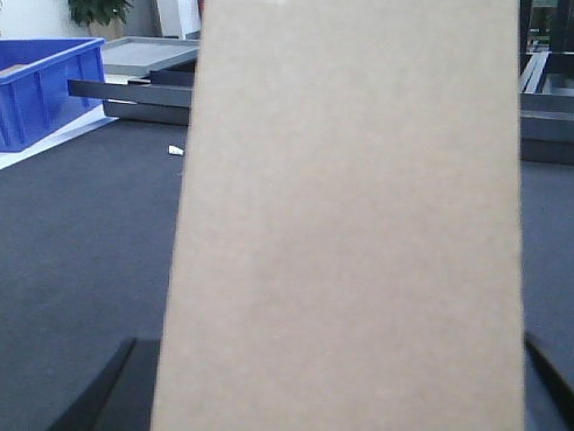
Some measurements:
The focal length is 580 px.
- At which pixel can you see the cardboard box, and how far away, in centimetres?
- (343, 245), 8 cm
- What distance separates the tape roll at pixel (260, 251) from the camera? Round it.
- The camera can't see the tape roll from here.
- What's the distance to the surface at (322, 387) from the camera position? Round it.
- around 8 cm
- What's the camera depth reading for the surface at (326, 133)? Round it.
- around 8 cm
